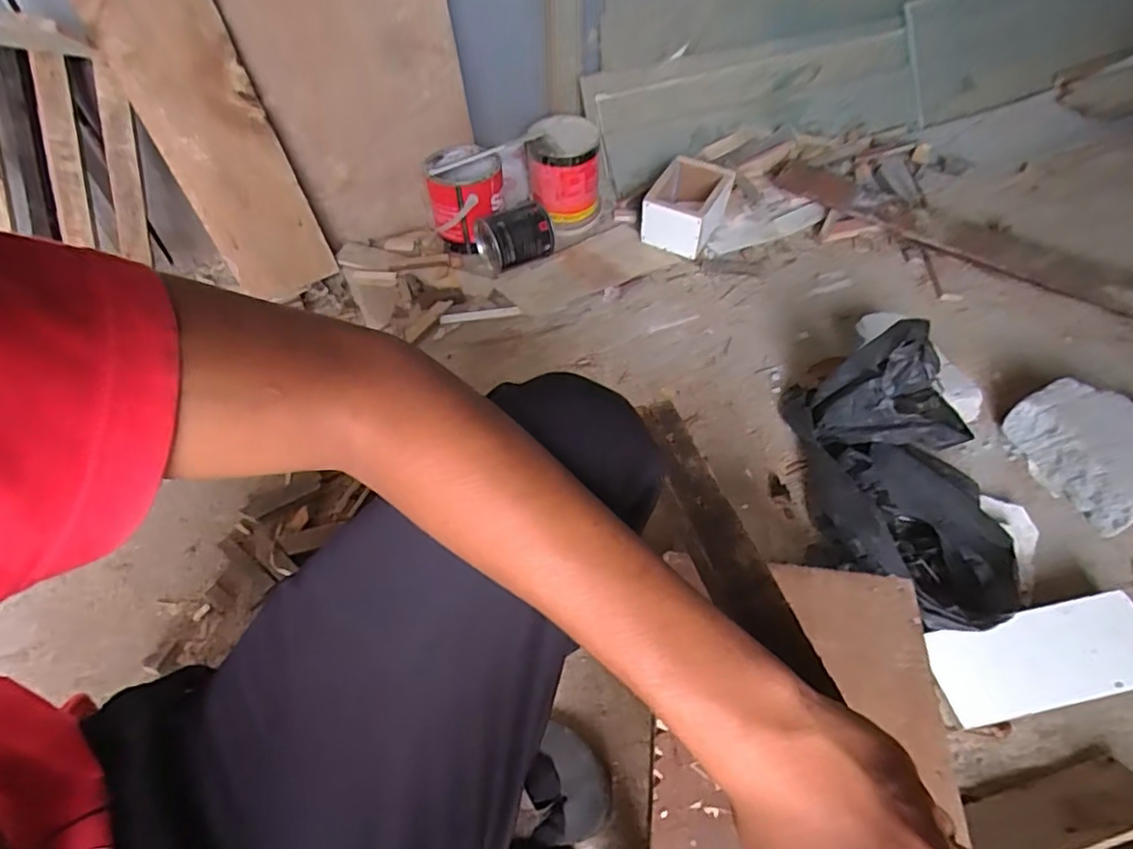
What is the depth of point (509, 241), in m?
1.131
